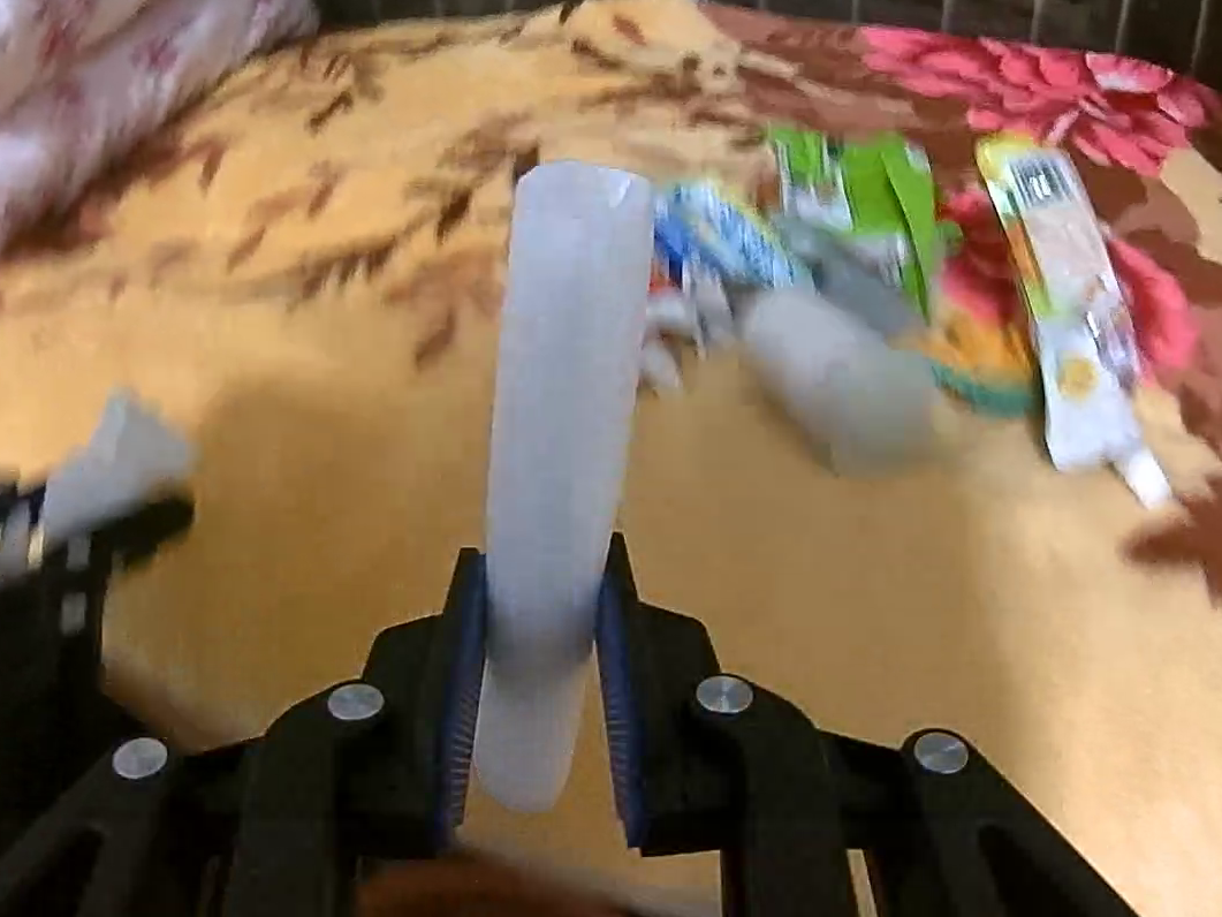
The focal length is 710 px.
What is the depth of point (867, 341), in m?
0.240
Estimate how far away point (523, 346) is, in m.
0.098
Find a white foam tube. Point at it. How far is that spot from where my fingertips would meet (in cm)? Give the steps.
Where the fingertips would meet: at (548, 589), depth ~ 12.9 cm
White foam tube: at (566, 402), depth ~ 9.8 cm
Forward = object depth - fingertip depth = 9.8 - 12.9 = -3.1 cm
Right of the fingertips ~ 0.2 cm
Down from the fingertips ~ -3.5 cm
Total distance = sqrt(forward**2 + right**2 + down**2) = sqrt((-3.1)**2 + 0.2**2 + (-3.5)**2) = 4.7 cm
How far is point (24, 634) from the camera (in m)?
0.126
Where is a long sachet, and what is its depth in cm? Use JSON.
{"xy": [1072, 310], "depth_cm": 22.8}
